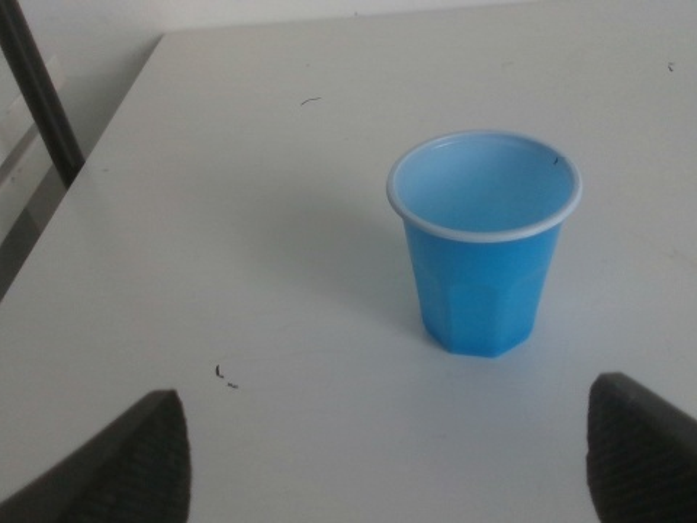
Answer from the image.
closest between the spot at [173, 167] and the spot at [459, 403] = the spot at [459, 403]
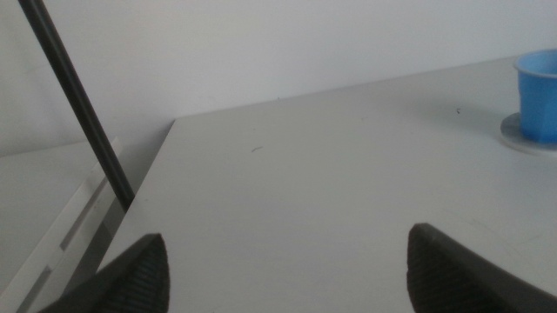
closest between the spot at [503, 131] and the spot at [92, 227] = the spot at [503, 131]
